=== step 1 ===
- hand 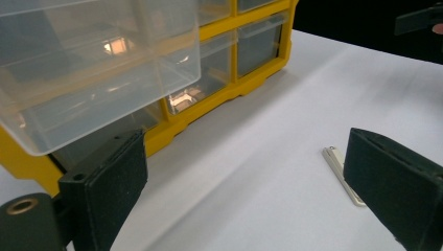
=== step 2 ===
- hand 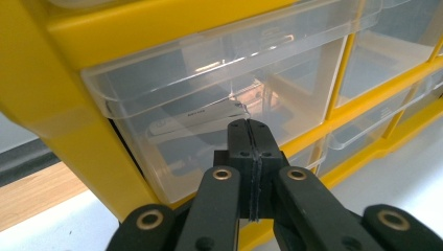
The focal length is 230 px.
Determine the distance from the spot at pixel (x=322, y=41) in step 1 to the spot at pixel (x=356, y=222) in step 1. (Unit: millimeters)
435 millimeters

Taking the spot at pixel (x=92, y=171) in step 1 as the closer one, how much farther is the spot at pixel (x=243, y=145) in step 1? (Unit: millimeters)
218 millimeters

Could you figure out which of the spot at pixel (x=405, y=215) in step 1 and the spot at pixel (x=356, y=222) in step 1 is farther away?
the spot at pixel (x=356, y=222) in step 1

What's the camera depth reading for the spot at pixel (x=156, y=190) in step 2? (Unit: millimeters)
86 millimeters

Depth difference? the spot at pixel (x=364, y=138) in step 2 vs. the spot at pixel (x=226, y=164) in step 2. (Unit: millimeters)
144 millimeters

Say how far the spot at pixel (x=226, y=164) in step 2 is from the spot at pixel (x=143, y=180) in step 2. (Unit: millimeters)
36 millimeters

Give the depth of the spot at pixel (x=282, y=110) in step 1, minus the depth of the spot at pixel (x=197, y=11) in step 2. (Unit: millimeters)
265 millimeters

